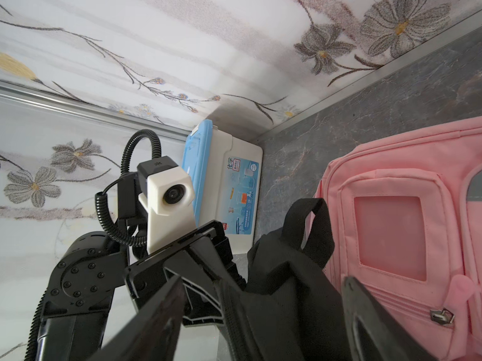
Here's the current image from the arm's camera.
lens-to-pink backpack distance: 7.4 in
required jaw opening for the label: 3.7 in
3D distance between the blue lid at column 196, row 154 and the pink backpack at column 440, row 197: 18.6 in
